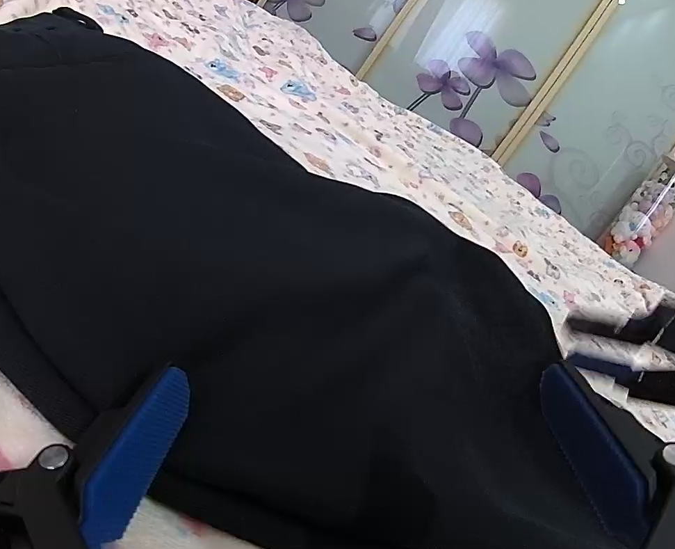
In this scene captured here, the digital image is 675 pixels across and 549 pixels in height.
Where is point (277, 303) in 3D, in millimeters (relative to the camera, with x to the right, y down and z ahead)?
(-22, 11, 155)

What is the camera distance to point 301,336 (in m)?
0.152

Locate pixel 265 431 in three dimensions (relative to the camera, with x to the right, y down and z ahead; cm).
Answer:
(-2.2, 4.7, 12.2)

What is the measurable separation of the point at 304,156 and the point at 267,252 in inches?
9.00

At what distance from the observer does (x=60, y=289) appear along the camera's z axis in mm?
113

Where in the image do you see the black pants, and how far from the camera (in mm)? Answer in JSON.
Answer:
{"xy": [201, 225], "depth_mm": 161}

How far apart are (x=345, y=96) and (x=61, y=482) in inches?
31.79

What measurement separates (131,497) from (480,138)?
2250 millimetres

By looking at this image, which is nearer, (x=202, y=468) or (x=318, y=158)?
(x=202, y=468)

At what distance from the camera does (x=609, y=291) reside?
0.852m

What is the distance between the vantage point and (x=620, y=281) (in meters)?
0.992

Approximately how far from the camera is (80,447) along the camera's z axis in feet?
0.225

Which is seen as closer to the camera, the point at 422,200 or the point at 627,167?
the point at 422,200

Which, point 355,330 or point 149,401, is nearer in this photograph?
point 149,401

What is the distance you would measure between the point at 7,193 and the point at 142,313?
0.072m

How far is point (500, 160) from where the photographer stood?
2.059 metres

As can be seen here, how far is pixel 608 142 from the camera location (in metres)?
1.881

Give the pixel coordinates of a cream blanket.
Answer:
[437, 156]

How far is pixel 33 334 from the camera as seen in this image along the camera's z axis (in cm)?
10.1
